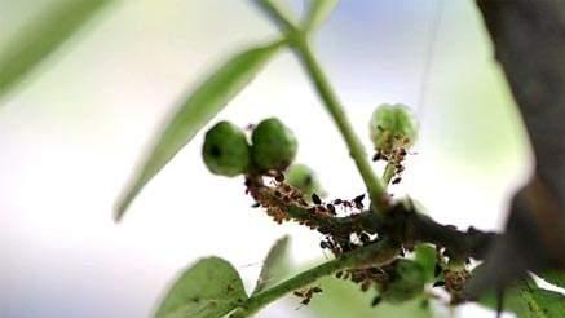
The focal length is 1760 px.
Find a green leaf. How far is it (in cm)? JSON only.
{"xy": [199, 113], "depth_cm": 15.9}
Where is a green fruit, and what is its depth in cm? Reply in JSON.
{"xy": [273, 145], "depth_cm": 16.7}
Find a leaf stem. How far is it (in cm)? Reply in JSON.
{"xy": [266, 299], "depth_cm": 16.2}
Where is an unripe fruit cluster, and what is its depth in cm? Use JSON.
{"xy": [245, 154], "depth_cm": 16.7}
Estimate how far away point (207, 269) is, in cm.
16.7
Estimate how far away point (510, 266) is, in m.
0.127
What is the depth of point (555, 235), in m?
0.125
